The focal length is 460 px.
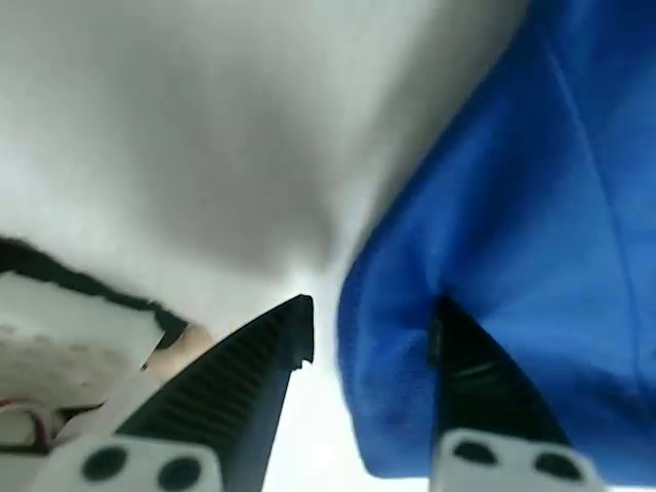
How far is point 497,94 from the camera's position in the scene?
102 millimetres

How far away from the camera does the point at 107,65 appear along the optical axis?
0.355 ft

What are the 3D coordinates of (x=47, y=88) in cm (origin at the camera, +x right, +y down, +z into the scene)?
(-6.6, -3.7, 11.3)

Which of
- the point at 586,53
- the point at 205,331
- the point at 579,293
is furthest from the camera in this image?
the point at 205,331

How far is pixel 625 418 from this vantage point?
5.40 inches

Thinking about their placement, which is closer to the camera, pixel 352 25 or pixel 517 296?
pixel 352 25

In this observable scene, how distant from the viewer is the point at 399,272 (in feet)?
0.395

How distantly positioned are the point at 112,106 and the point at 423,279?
89 mm

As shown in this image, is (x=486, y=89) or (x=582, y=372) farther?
(x=582, y=372)

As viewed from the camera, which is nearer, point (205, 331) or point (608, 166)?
point (608, 166)

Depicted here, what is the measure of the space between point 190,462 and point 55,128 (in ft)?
0.296

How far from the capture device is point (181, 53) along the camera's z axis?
10.5 centimetres

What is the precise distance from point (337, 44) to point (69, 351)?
4.47 inches

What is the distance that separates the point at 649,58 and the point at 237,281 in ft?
0.368

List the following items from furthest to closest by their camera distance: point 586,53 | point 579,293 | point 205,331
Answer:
point 205,331
point 579,293
point 586,53

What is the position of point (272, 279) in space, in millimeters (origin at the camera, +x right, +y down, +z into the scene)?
(-15, 12, 135)

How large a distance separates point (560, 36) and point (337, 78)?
46mm

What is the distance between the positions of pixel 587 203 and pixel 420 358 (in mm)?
60

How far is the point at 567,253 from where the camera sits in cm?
11.5

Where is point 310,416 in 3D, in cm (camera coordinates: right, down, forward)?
(-0.4, 6.3, 16.5)

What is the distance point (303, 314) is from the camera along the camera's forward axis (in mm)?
126

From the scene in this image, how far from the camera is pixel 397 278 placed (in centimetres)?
12.1

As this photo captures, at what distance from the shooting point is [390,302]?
0.126 metres
